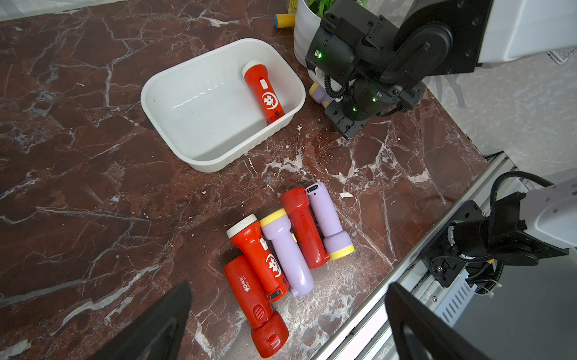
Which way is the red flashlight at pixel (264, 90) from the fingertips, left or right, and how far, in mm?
Relative to the jaws, the side-to-side position of the red flashlight at pixel (264, 90) is 41 mm to the left.
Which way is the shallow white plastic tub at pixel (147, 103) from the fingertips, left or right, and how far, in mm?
Relative to the jaws, the side-to-side position of the shallow white plastic tub at pixel (147, 103) is 204 mm to the left.
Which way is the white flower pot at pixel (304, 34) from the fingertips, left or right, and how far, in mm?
Relative to the jaws, the side-to-side position of the white flower pot at pixel (304, 34) is 36 mm to the right.
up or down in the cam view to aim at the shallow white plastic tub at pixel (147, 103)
To point straight at the shallow white plastic tub at pixel (147, 103), the robot's hand shifts in its camera picture up.
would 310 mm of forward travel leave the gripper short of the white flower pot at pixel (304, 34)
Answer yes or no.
Yes
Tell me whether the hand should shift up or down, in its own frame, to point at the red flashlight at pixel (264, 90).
To aim directly at the red flashlight at pixel (264, 90), the end effector must shift, in its own frame, up.
